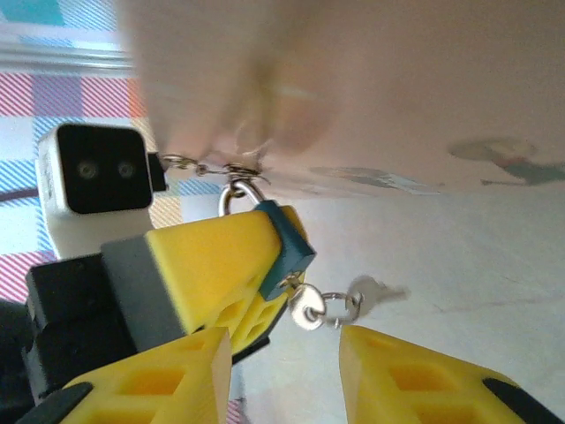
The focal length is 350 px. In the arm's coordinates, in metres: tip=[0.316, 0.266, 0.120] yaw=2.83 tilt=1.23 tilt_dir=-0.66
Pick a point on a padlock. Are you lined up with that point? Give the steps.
Padlock: pixel (284, 249)
Going straight down, the gripper lands at: (554, 289)
Gap right in the image ≈ -0.014 m
Gap up in the image ≈ 0.022 m
Image right, in the arm's axes = (cos(yaw), sin(yaw)) = (cos(2.83), sin(2.83)) = (-0.952, 0.307)
Image up, in the arm's axes = (-sin(yaw), cos(yaw)) = (-0.307, -0.952)
Move = gap right * image right + gap up * image up = -0.014 * (-0.952, 0.307) + 0.022 * (-0.307, -0.952) = (0.007, -0.025) m
Goal = tip + move = (0.316, 0.266) + (0.007, -0.025) = (0.323, 0.241) m
Distance to move = sqrt(0.007^2 + (-0.025)^2) = 0.026 m
Lined up (within 0.02 m)? 0.026 >= 0.02, so no
